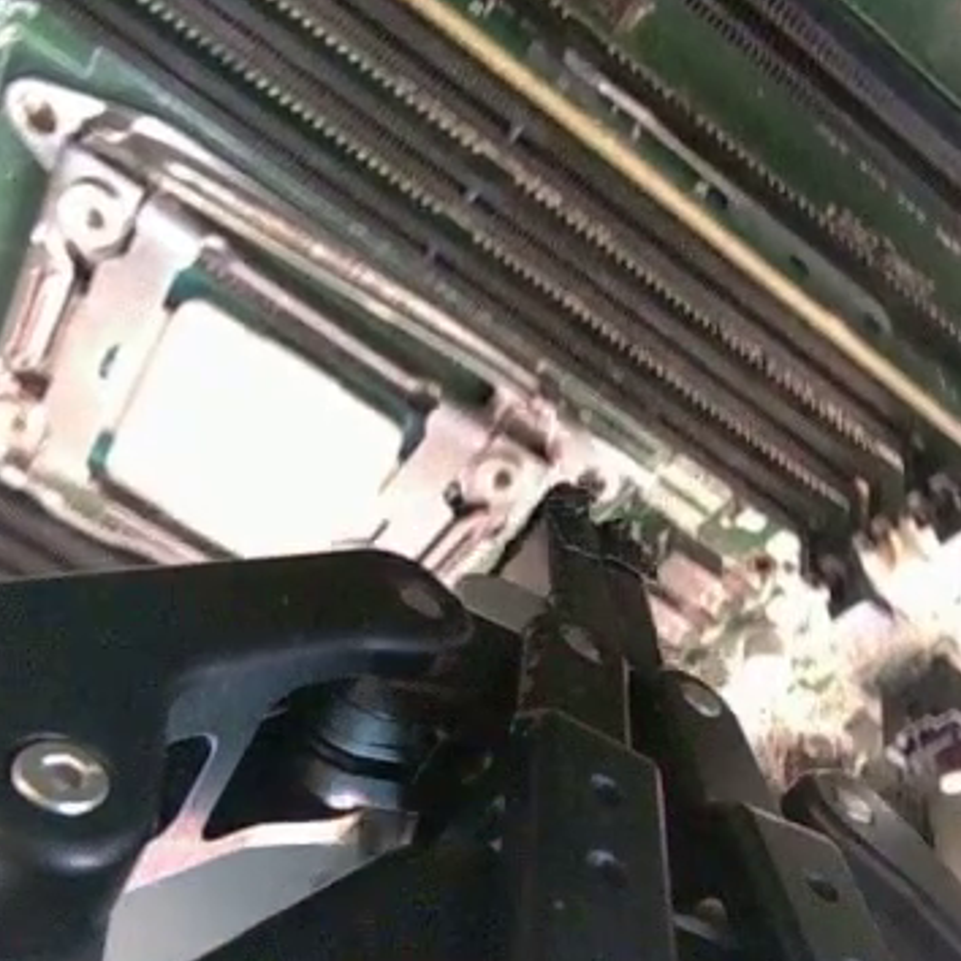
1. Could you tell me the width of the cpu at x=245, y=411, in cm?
4 cm
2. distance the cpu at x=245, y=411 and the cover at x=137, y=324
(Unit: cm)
2 cm
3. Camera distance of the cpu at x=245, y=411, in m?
0.17 m
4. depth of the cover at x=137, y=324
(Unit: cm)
16 cm
